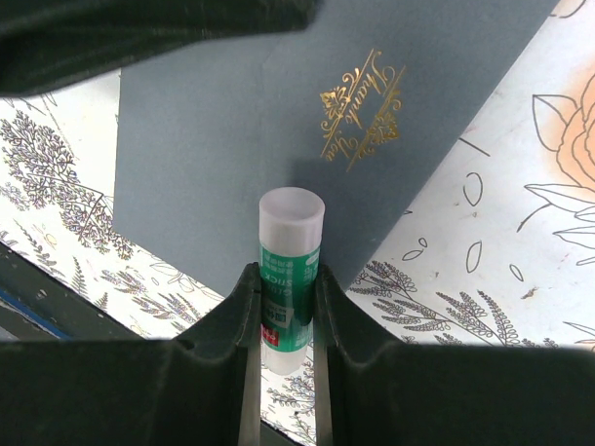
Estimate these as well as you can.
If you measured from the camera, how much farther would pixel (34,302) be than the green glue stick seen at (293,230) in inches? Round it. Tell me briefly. Looks like 7 inches.
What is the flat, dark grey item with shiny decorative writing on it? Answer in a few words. A thank-you card or envelope
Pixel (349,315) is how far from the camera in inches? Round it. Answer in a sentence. That's 4 inches.
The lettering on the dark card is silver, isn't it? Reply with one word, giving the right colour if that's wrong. Gold
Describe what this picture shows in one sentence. A black gripper holds a green and white glue stick over a dark grey card with gold lettering, which lies on a white surface patterned with flowers and leaves.
